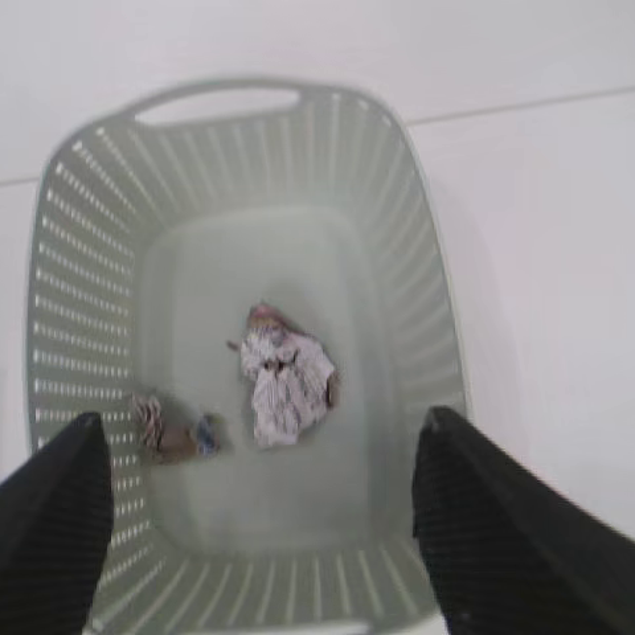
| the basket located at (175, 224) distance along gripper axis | 23 cm |
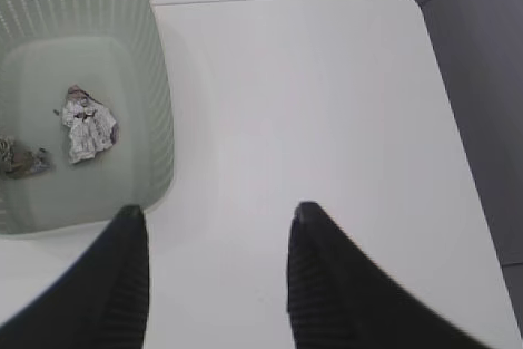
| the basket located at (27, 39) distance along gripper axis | 39 cm |
